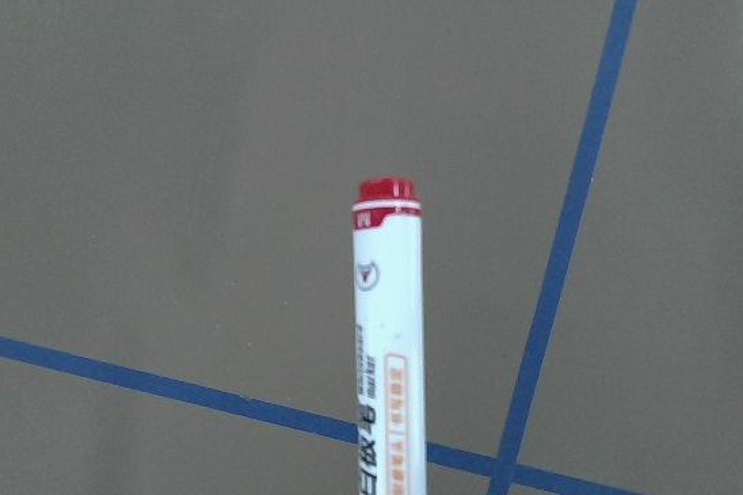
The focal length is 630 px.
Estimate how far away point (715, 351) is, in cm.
30.9
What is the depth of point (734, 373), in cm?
31.0
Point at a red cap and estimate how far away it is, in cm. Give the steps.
Position in the image: (380, 187)
Opposite edges: (359, 190), (413, 188)
Span in the image = sqrt((413 - 359)^2 + (190 - 188)^2) = 54 px
Actual span: about 1.1 cm
Distance from the camera = focal length * actual span / span in the image = 630 * 1.1 / 54 = 12.8 cm
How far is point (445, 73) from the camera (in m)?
0.31
